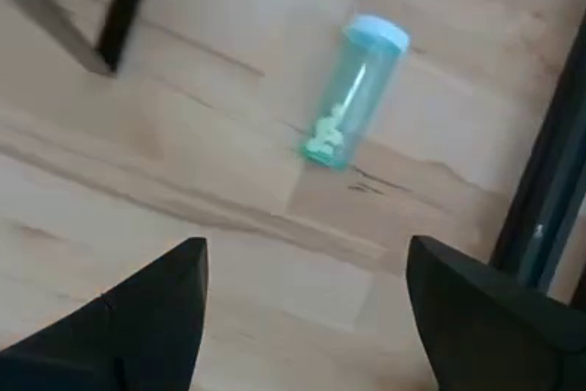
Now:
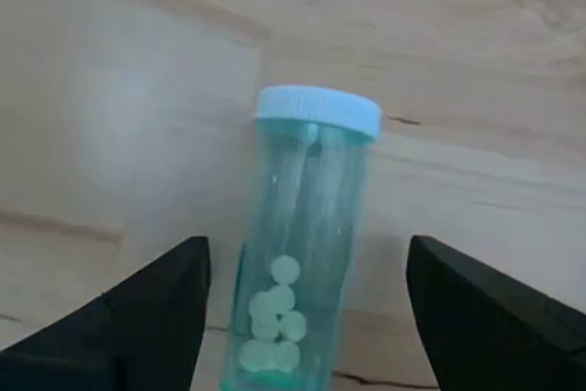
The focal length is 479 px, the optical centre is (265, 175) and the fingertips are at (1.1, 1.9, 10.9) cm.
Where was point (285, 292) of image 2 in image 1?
[334, 120]
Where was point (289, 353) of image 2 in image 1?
[329, 149]
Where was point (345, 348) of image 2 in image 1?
[359, 157]
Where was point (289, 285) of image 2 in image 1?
[337, 117]
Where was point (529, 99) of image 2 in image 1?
[482, 53]
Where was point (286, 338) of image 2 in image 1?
[329, 143]
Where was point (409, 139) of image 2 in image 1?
[417, 59]
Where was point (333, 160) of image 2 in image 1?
[381, 58]
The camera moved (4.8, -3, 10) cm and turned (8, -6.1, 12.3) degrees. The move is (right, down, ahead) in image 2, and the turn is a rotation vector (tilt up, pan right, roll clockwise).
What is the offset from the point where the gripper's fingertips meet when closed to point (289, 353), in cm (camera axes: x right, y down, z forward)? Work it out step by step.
Match in image 1: (329, 149)
Lens distortion: small
Without the rotation = (329, 149) rotated by (-8, 6.1, -12.3) degrees = (382, 197)
Disparity in y = 197 - 353 = -156 px
Pixels from centre = 197 - 175 = 22 px
Depth = (focal length * move down - pixels from centre * move ahead) / disparity = (479 * (-3) - 22 * 10) / (-156) = (-1437 - 220) / (-156) = -1657 / (-156) = 10.6 cm
Right of the camera = (x - centre x) * depth / focal length = (289 - 265) * 10.6 / 479 = 0.5 cm
Down from the camera = (y - centre y) * depth / focal length = (353 - 175) * 10.6 / 479 = 3.9 cm
From the fingertips = (right, down, depth) - fingertips = (0.5, 3.9, 10.6) - (1.1, 1.9, 10.9) = (-0.6, 2.0, -0.3) cm
Between the fingers? no
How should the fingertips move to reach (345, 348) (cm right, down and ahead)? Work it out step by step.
Match in image 1: (359, 157)
Lens distortion: small
Without the rotation = (359, 157) rotated by (-8, 6.1, -12.3) degrees = (414, 198)
Disparity in y = 198 - 348 = -150 px
Pixels from centre = 198 - 175 = 23 px
Depth = (focal length * move down - pixels from centre * move ahead) / disparity = (479 * (-3) - 23 * 10) / (-150) = (-1437 - 230) / (-150) = -1667 / (-150) = 11.1 cm
Right of the camera = (x - centre x) * depth / focal length = (345 - 265) * 11.1 / 479 = 1.9 cm
Down from the camera = (y - centre y) * depth / focal length = (348 - 175) * 11.1 / 479 = 4.0 cm
From the fingertips = (right, down, depth) - fingertips = (1.9, 4.0, 11.1) - (1.1, 1.9, 10.9) = (0.8, 2.1, 0.2) cm
Between the fingers? no
